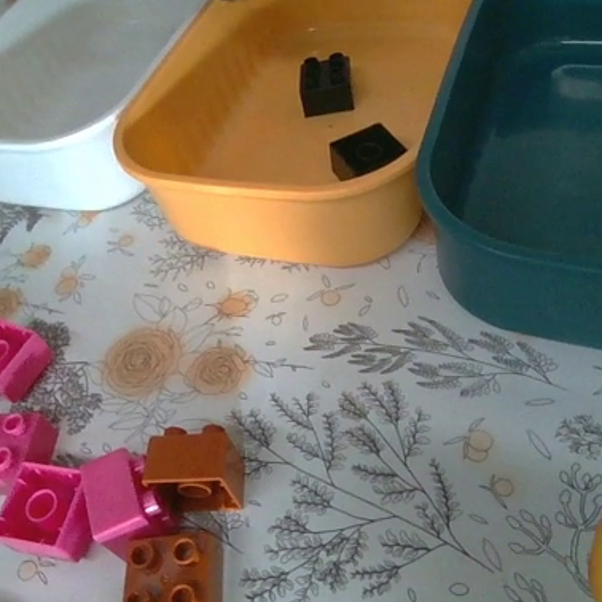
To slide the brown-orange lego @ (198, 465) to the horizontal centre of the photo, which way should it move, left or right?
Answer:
right
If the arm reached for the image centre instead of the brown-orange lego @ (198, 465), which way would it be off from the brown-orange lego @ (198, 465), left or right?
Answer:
right
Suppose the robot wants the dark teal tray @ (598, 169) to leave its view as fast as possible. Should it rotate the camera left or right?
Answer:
left
